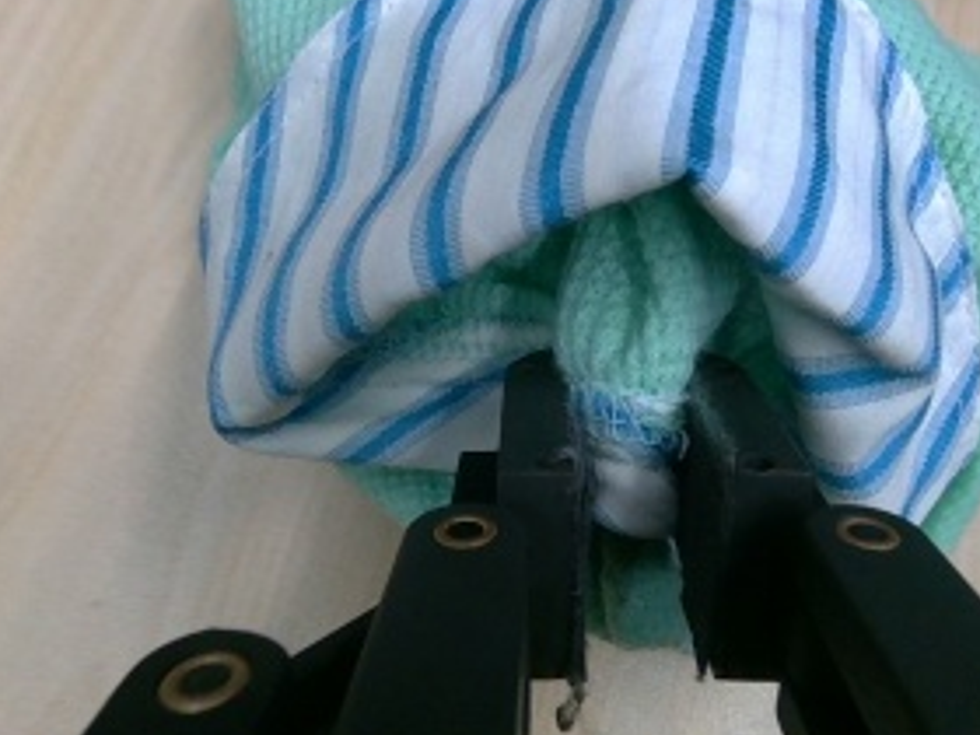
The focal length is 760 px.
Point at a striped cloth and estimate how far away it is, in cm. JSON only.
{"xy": [540, 82], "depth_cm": 8.1}
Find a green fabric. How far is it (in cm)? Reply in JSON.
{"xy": [631, 320], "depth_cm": 9.1}
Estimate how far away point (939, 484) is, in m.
0.105
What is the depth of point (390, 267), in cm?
8.2
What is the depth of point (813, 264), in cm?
7.6
